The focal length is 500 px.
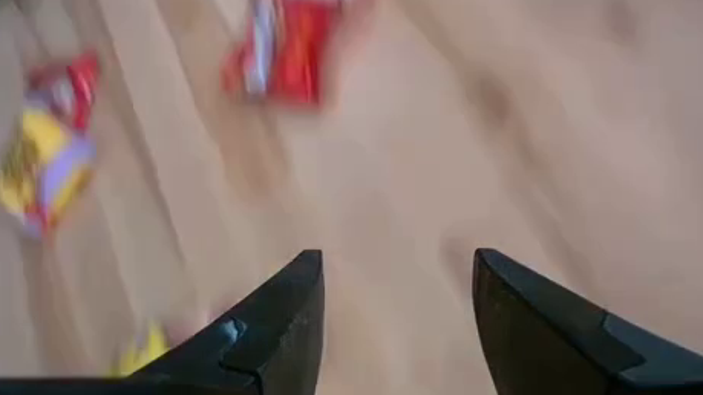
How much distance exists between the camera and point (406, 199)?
245mm

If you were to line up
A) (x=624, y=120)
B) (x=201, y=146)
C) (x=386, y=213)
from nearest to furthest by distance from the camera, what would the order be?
(x=624, y=120) < (x=386, y=213) < (x=201, y=146)

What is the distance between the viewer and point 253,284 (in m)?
0.268

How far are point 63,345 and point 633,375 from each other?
0.338 meters

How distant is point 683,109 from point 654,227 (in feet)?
0.171

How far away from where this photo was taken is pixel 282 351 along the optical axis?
66 mm

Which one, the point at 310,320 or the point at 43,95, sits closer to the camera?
the point at 310,320

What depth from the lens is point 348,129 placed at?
0.268 m

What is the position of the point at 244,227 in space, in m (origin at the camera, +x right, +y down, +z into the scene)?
(-0.059, 0.017, 0.280)

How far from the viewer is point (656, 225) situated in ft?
0.650

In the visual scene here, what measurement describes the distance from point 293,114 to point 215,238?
0.083 metres

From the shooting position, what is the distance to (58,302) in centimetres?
32.3

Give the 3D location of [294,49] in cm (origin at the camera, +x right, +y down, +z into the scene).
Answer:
(-3.1, -8.2, 27.6)

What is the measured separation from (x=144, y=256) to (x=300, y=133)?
122 millimetres

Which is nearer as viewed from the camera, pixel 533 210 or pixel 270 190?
pixel 533 210

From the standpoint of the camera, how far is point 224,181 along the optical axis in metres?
0.294

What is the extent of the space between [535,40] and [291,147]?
13.8cm

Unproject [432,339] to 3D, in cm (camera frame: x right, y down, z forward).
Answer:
(3.6, 6.3, 22.3)

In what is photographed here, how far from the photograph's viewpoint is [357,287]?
244 millimetres

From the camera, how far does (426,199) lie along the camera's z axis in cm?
24.1

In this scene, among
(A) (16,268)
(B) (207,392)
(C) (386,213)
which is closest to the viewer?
(B) (207,392)

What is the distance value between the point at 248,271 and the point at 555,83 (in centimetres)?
18.1

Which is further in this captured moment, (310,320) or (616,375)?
(310,320)
